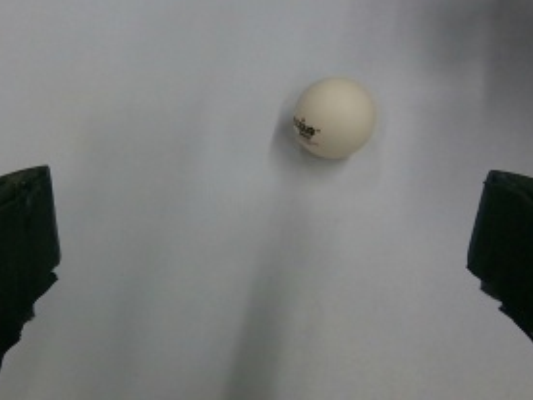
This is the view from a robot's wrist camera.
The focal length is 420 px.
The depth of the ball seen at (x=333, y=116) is 7.6 in.
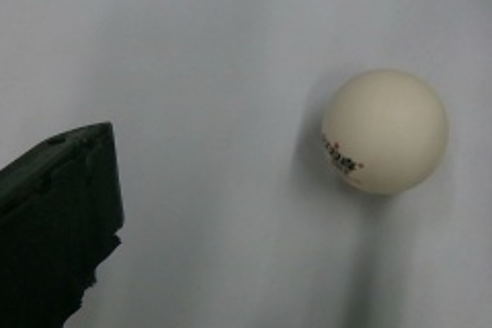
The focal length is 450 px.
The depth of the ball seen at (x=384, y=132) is 5.0 in.
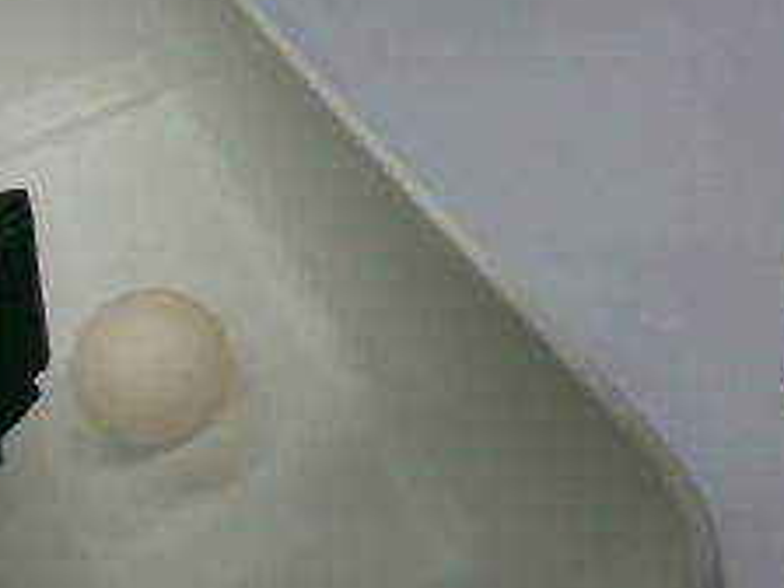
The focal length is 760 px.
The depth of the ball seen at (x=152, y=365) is 7.3 in.
